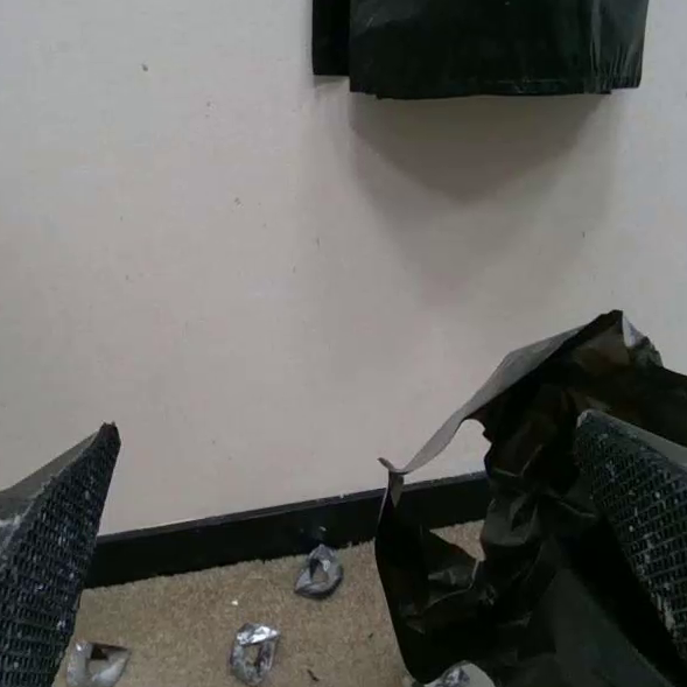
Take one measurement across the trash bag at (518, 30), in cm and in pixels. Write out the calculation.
Real size ≈ 29.4 cm
Edges: (313, 30), (644, 30)
Size in pixels = 644 - 313 = 331 px
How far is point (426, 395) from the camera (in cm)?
65.1
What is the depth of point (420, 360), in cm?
63.3
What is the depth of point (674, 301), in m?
0.640
